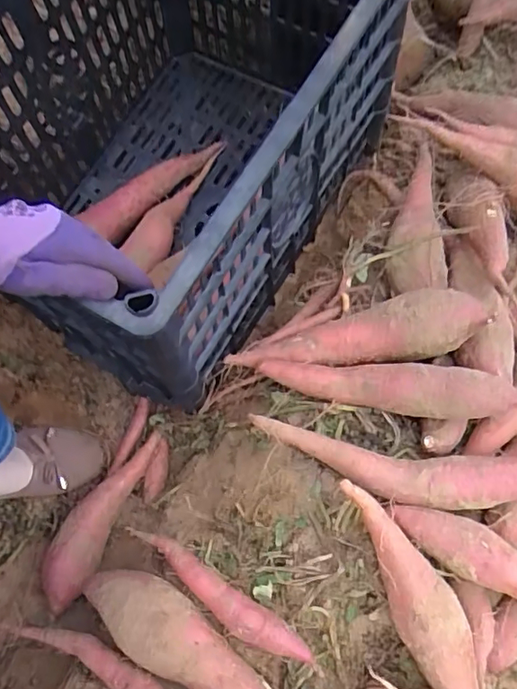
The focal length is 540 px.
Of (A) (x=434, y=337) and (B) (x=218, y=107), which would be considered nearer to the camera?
(A) (x=434, y=337)

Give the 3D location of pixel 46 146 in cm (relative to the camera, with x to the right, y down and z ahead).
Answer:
(-26.4, -23.7, 71.3)

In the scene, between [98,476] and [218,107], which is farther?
[218,107]

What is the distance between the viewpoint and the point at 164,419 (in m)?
0.665

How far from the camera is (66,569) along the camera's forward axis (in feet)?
1.814

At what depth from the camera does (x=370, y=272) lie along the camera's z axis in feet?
2.235

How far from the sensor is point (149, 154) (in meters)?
0.804

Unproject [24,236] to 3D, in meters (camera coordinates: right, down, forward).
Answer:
(-0.168, -0.074, 0.402)

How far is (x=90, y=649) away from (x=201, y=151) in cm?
63.1

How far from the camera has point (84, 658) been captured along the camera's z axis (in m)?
0.463

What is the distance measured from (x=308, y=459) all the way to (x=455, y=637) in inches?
8.20

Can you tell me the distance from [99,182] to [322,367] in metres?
0.437

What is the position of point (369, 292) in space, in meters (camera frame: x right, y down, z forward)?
(0.125, -0.053, 0.636)

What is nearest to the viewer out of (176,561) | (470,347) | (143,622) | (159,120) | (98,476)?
(143,622)

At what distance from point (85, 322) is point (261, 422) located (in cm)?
20.3

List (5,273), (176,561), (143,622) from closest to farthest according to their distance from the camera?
(5,273) → (143,622) → (176,561)

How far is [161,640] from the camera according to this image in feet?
1.426

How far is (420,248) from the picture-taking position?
61.1cm

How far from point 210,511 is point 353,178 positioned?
1.549 feet

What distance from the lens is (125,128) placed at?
0.828 metres

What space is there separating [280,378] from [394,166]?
0.365 meters

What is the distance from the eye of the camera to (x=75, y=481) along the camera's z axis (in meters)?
0.645

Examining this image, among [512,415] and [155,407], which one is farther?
[155,407]
